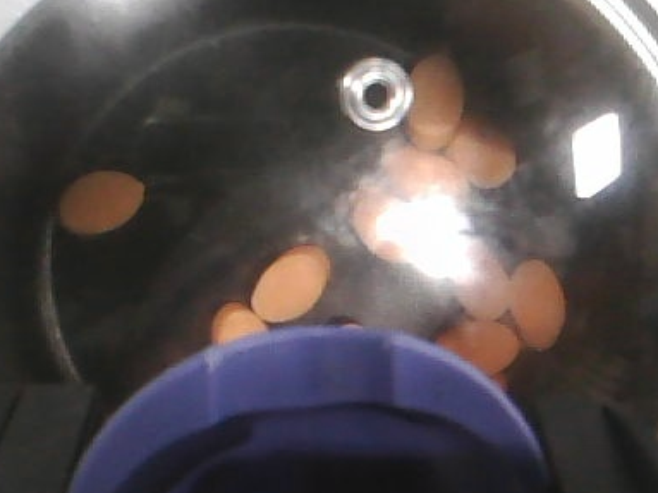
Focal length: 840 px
Prompt: what depth is pixel 88,12 at
Report lengths in cm. A rough figure will do.
Response: Somewhere near 19 centimetres.

Prompt: Guess how far pixel 279,54 is from the lens. Report lengths in cm. A rough figure will do.
Response: 24 centimetres.

Prompt: Estimate how far from the lens pixel 316,358 is. Report lengths in cm. A rough figure will do.
Response: About 9 centimetres.

